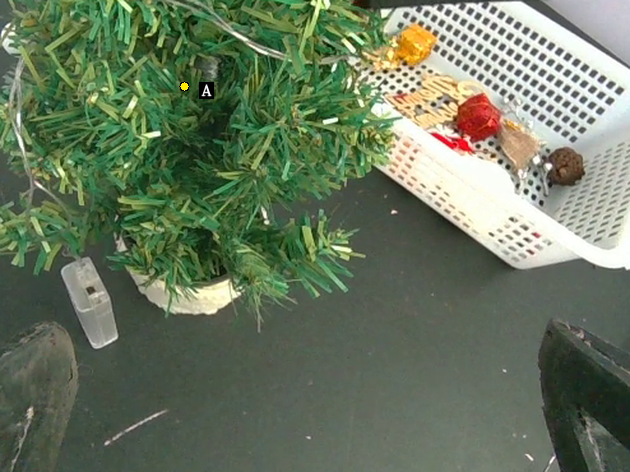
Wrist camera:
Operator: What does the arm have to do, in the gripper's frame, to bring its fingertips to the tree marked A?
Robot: 5.9 cm to the left; 1.0 cm up; 15.2 cm forward
